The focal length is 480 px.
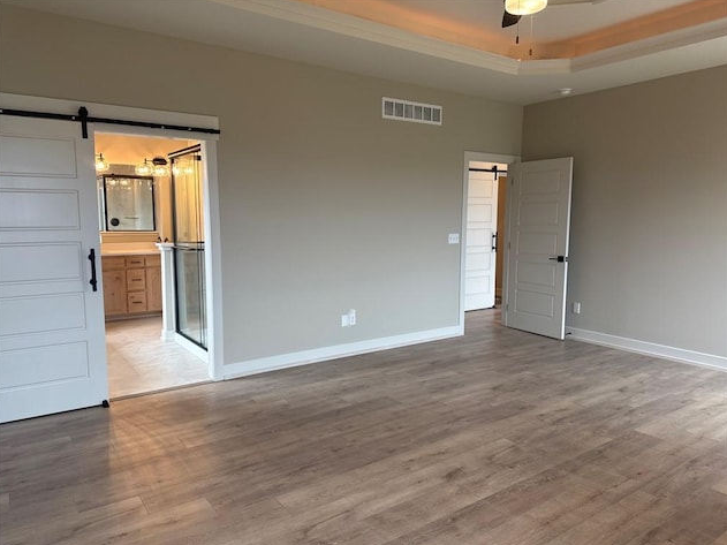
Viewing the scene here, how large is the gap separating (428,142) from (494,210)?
2.78m

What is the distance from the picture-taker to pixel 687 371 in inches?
181

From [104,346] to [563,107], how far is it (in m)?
5.54

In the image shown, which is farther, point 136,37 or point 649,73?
point 649,73

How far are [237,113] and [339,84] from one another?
1123mm

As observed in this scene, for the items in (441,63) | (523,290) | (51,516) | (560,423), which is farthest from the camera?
(523,290)

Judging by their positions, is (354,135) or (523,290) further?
(523,290)

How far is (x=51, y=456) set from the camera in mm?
2925

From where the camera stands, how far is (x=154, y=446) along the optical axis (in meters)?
3.06

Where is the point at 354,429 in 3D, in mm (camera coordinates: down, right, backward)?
(1088, -64, -3335)

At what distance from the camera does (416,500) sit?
248 centimetres

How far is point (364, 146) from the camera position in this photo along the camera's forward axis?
4.98 m

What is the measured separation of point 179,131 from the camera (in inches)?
153

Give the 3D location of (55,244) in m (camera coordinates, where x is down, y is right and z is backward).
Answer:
(-0.20, -2.21, -3.44)

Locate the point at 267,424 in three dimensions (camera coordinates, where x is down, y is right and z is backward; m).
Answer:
(1.08, -0.68, -3.40)

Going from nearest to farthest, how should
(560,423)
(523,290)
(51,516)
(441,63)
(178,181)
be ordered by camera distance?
(51,516) → (560,423) → (441,63) → (178,181) → (523,290)

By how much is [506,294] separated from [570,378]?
219cm

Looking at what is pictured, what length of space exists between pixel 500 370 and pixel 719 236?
244cm

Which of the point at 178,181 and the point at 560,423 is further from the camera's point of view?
the point at 178,181

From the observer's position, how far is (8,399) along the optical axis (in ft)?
11.1

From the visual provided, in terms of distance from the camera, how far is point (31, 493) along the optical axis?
2538mm

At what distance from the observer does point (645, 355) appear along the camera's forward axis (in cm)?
513

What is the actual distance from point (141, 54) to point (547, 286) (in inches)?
192
